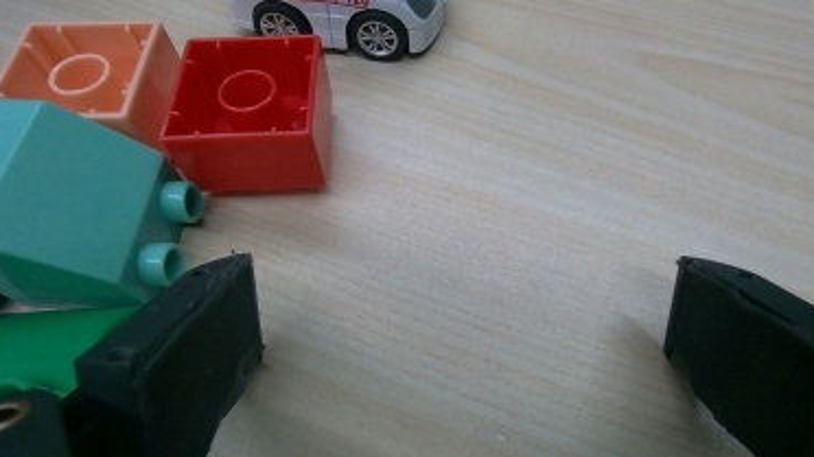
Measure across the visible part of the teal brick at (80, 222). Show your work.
True size ≈ 3.8 cm
Endpoints: (80, 116), (80, 305)
Apparent size = 305 - 116 = 189 px
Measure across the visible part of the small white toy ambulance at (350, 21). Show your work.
True size ≈ 6.1 cm
Endpoints: (237, 21), (445, 21)
Apparent size = 445 - 237 = 208 px
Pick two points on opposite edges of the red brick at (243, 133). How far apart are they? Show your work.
True size ≈ 3.6 cm
Endpoints: (243, 38), (243, 191)
Apparent size = 191 - 38 = 153 px
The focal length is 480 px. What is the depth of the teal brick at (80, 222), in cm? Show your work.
Distance = focal length * true size / apparent size = 480 * 3.8 / 189 = 9.7 cm
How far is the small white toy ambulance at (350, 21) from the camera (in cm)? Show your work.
Distance = focal length * true size / apparent size = 480 * 6.1 / 208 = 14.1 cm
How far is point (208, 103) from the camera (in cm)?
11.2
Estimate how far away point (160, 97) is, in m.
0.111
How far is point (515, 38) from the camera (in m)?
0.147
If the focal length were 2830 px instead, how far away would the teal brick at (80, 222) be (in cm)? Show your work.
Distance = focal length * true size / apparent size = 2830 * 3.8 / 189 = 56.9 cm
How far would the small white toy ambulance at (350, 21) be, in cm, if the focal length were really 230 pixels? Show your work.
Distance = focal length * true size / apparent size = 230 * 6.1 / 208 = 6.7 cm
